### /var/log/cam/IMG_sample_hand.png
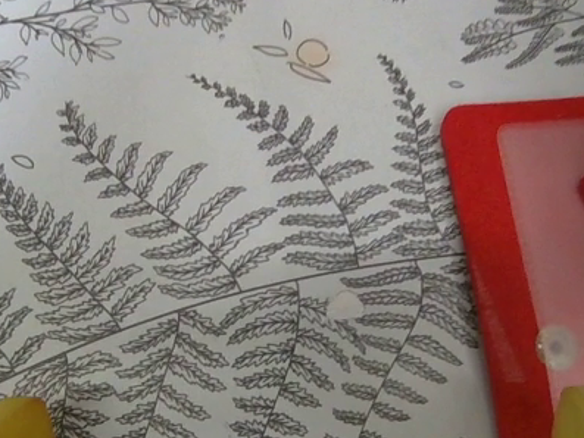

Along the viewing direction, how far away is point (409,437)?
about 11.1 cm
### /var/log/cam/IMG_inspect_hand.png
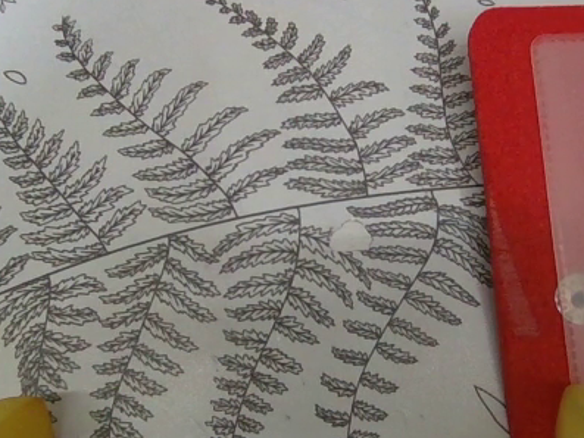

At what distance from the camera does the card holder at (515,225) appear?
about 10.1 cm
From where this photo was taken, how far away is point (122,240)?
about 10.7 cm
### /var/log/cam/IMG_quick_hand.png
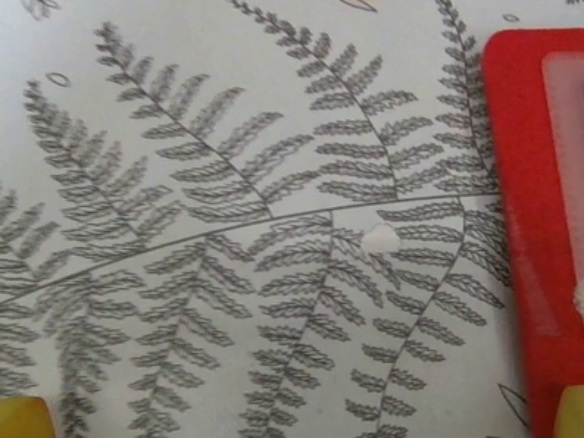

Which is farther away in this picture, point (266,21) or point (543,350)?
point (266,21)
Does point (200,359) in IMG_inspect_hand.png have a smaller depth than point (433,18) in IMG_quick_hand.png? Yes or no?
yes
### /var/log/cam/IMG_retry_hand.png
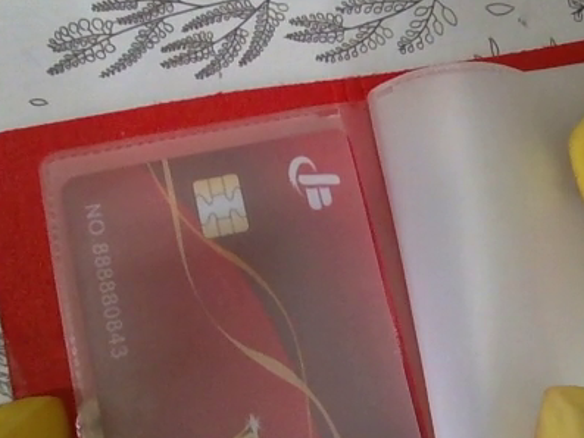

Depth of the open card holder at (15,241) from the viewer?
about 10.4 cm
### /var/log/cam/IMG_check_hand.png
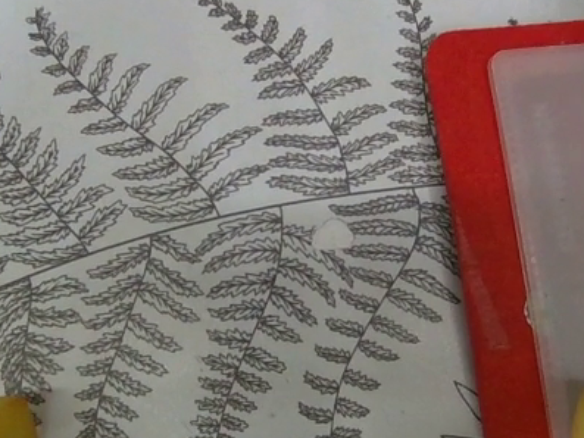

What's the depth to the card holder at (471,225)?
about 10.3 cm
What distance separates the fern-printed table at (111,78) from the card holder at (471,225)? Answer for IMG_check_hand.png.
about 7.4 cm
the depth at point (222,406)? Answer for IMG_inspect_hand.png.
about 9.9 cm
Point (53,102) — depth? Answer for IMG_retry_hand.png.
about 11.3 cm
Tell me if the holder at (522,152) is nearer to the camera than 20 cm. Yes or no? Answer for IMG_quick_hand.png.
yes
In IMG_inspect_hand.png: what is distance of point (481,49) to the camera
about 10.6 cm
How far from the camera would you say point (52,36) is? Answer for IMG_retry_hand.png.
about 11.6 cm
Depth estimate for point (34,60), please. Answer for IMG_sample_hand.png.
about 12.9 cm
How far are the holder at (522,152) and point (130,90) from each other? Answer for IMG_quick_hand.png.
about 8.0 cm
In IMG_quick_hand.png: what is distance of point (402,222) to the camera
about 11.1 cm
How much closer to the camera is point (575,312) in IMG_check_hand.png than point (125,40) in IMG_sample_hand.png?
3.1 cm
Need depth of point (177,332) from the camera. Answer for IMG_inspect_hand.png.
about 10.2 cm
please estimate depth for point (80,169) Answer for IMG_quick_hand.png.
about 11.5 cm
